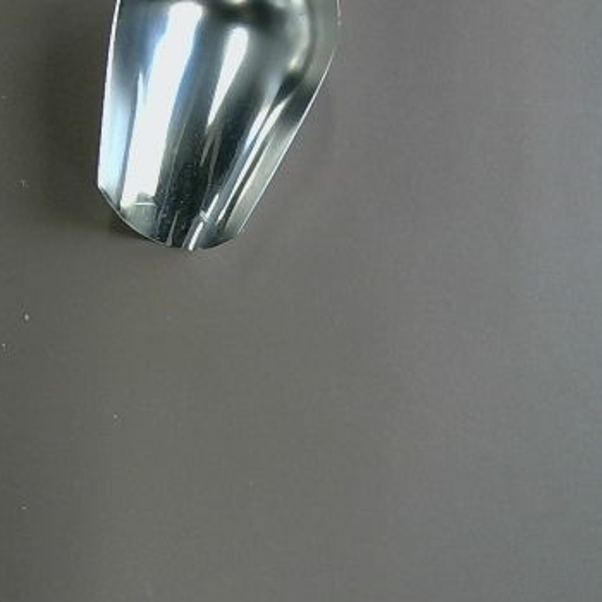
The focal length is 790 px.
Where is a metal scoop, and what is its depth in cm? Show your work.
Location: (207, 81)
Edge pixels: (109, 49), (320, 84)
Apparent span = sqrt((320 - 109)**2 + (84 - 49)**2) = 214 px
Actual span ~ 9.5 cm
Distance from the camera = focal length * actual span / apparent span = 790 * 9.5 / 214 = 35.1 cm
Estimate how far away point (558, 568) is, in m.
0.370
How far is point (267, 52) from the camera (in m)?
0.362
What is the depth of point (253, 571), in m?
0.362
